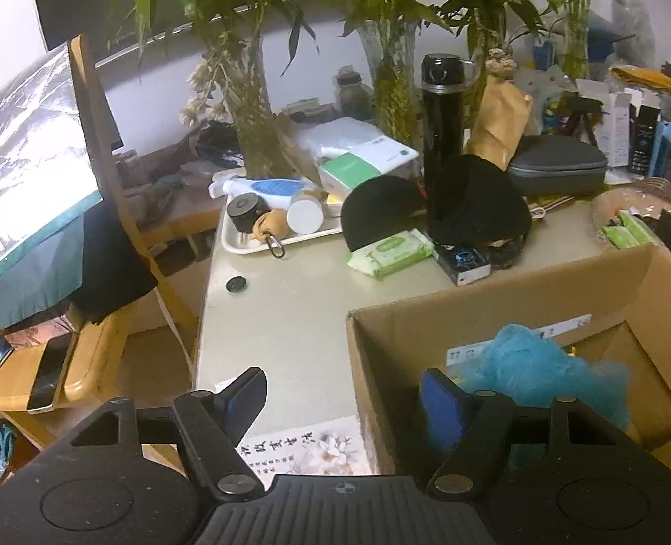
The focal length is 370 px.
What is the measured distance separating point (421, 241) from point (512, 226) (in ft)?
0.41

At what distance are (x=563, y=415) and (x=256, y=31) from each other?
629mm

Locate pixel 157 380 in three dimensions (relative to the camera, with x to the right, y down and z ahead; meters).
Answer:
(-0.531, 0.316, 0.967)

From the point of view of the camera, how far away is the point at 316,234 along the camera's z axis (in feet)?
1.76

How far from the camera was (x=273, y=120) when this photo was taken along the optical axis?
2.103ft

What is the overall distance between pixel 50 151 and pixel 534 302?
2.386 ft

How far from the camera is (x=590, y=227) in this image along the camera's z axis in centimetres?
48.3

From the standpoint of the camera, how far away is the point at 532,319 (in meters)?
0.23

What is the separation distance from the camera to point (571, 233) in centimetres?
48.2

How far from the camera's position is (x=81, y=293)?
51.7 cm

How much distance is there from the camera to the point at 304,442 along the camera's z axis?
323 mm

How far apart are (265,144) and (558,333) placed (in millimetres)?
558

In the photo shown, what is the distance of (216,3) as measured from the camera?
43.6 cm

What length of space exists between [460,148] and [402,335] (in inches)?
16.18

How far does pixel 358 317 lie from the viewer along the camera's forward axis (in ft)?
0.71

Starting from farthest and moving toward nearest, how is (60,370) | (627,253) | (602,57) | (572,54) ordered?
(602,57) > (572,54) > (60,370) > (627,253)

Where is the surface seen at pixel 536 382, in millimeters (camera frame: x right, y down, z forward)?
(108, 59, 170)

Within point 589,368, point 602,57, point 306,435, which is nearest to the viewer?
point 589,368

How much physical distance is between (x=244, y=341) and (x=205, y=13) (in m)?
0.50

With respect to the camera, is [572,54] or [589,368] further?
[572,54]

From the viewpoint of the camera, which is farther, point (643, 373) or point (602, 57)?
point (602, 57)

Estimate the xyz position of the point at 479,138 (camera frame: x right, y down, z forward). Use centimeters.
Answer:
(24.7, -23.4, 57.2)

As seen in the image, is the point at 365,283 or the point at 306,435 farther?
the point at 365,283
